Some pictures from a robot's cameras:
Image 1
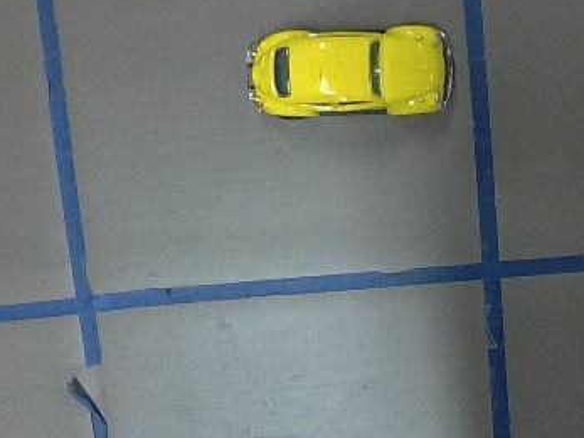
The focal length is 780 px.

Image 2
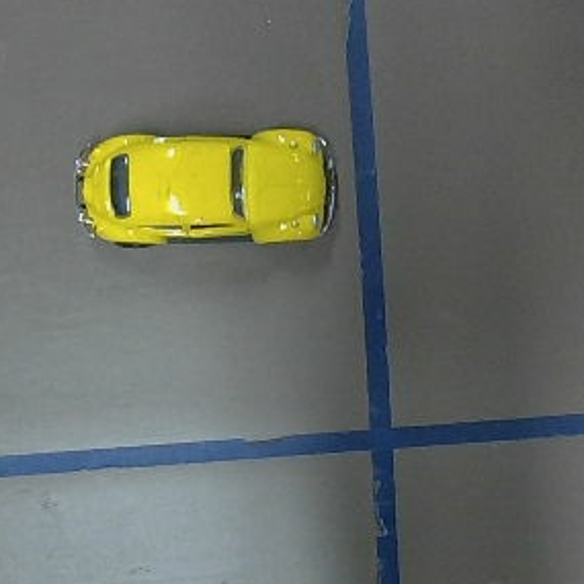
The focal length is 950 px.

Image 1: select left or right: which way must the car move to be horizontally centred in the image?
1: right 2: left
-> 2
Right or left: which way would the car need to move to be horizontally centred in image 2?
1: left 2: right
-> 2
